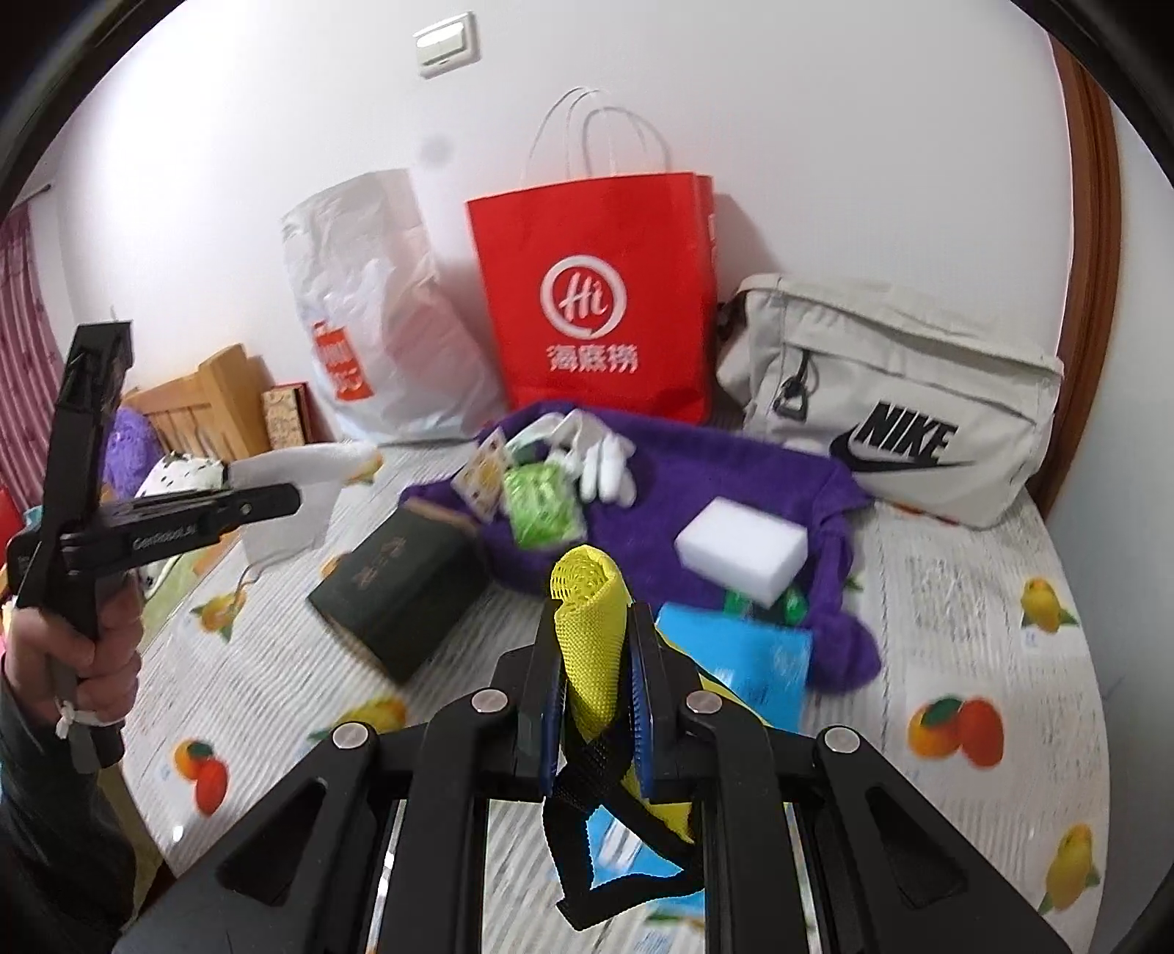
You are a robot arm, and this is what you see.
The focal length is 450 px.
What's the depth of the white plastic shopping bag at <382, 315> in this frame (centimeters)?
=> 39.7
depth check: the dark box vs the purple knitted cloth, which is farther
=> purple knitted cloth
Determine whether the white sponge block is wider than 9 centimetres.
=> no
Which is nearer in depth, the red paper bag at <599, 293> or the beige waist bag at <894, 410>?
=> beige waist bag
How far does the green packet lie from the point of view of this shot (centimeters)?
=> 35.1
